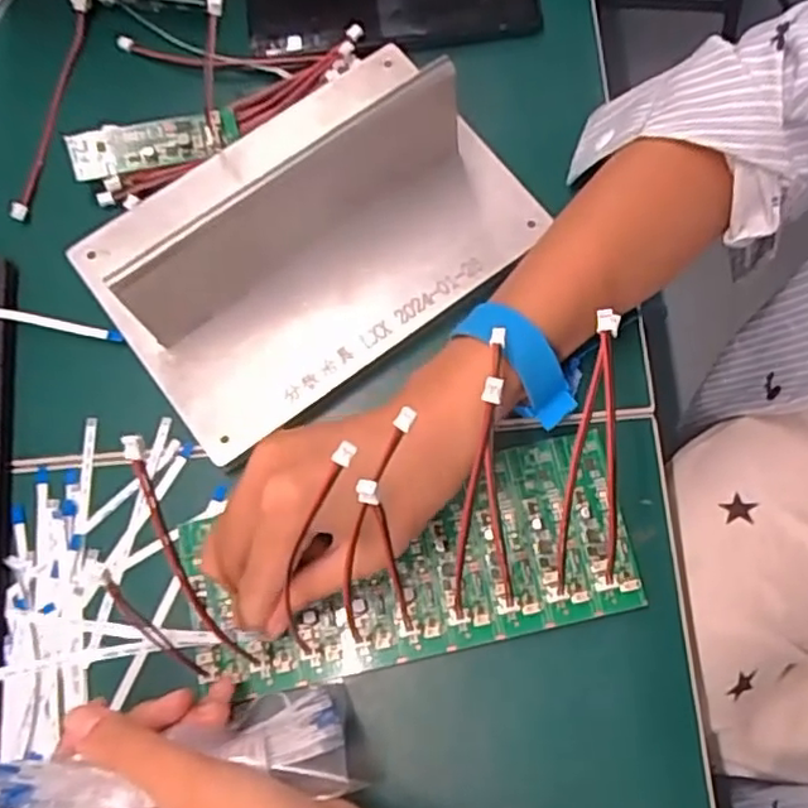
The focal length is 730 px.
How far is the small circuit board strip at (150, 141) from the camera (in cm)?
37.6
